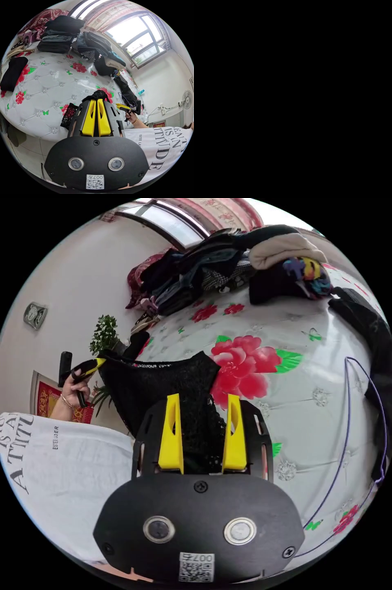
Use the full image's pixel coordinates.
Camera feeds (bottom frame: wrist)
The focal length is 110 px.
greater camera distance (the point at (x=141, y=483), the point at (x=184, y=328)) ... the point at (x=184, y=328)
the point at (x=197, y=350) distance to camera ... 34.0 centimetres
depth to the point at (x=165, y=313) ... 67.9 centimetres
